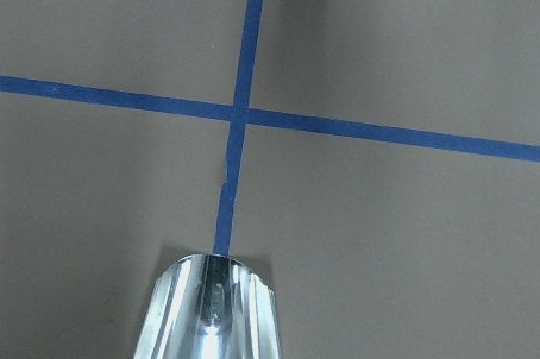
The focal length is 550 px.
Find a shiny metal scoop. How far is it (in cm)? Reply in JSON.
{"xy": [208, 352], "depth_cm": 32.1}
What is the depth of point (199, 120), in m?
0.350
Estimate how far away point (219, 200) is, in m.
0.348
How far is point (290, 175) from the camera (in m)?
0.349
